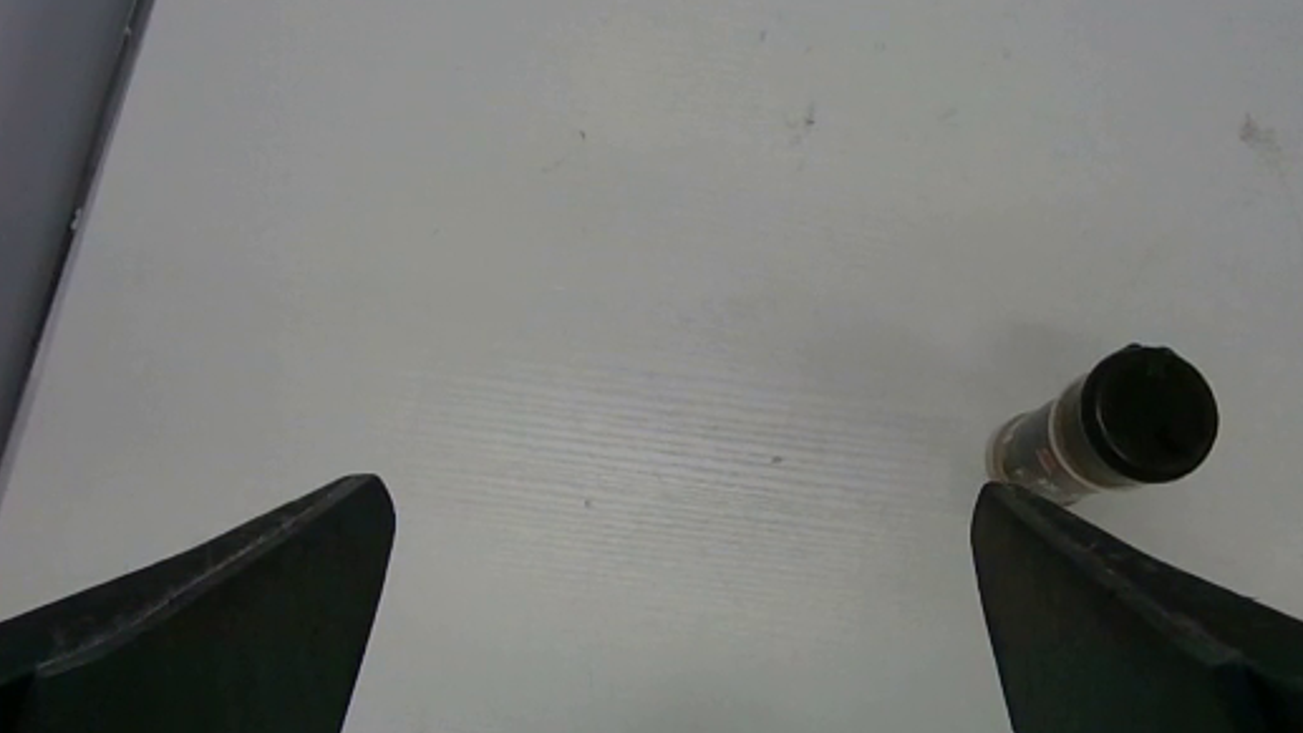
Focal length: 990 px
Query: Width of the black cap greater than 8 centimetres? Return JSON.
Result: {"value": false}
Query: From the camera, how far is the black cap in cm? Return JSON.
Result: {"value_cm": 28.4}
